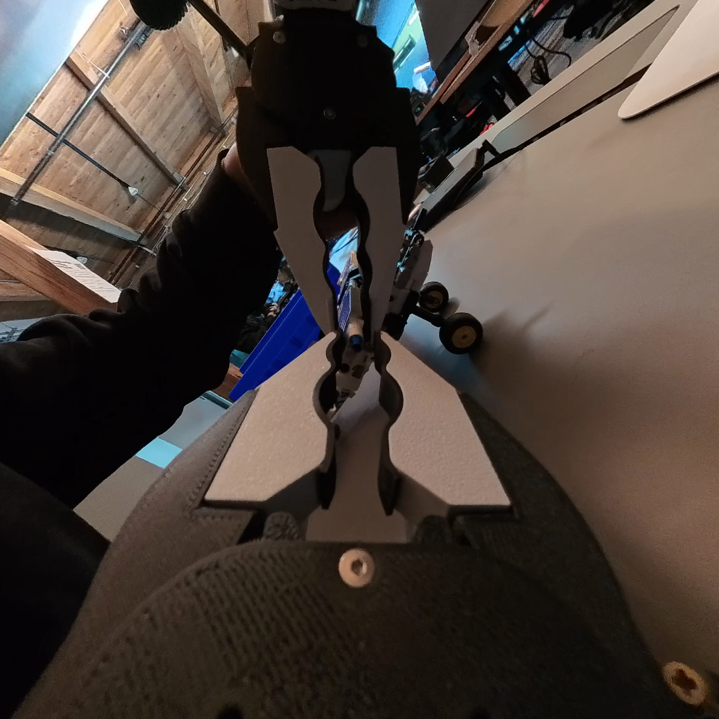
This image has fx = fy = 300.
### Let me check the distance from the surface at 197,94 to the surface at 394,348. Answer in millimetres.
Somewhere around 6319 mm.

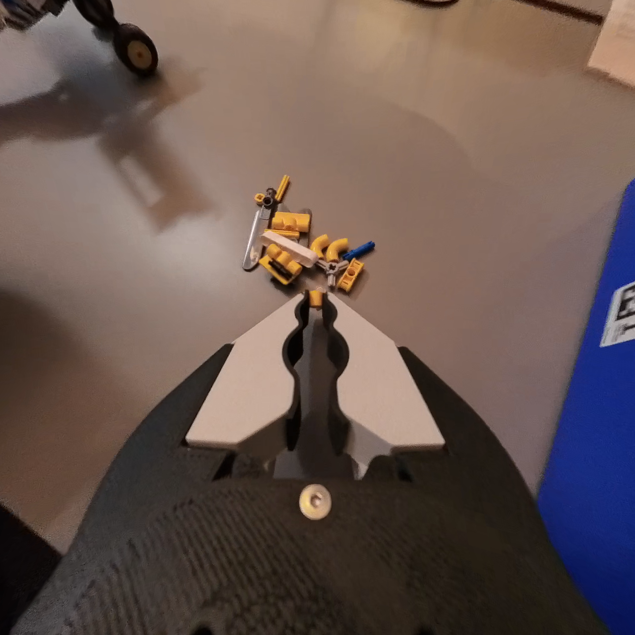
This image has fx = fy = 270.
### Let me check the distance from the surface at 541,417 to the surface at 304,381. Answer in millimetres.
Somewhere around 133 mm.

